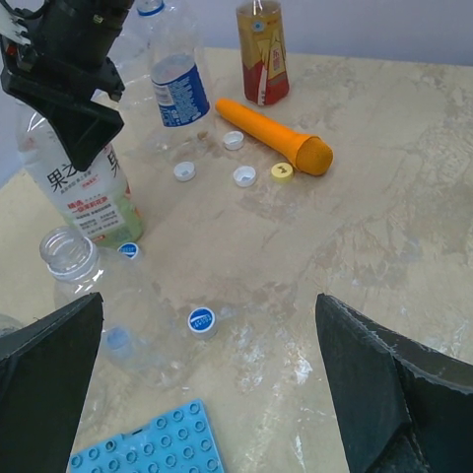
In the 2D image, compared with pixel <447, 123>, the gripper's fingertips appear lower.
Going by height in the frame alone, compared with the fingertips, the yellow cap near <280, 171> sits higher.
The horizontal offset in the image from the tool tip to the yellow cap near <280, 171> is 80 mm to the right.
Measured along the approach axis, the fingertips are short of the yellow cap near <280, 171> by 332 mm.
